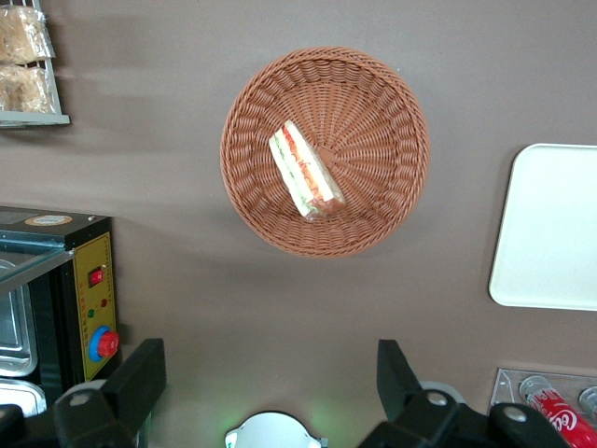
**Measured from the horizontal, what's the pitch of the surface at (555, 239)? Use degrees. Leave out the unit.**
1

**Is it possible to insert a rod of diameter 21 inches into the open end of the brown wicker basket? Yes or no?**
no

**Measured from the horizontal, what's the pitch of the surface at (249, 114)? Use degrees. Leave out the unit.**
61

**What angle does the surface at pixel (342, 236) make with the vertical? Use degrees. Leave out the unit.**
38

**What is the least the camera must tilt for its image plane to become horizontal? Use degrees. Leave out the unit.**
15

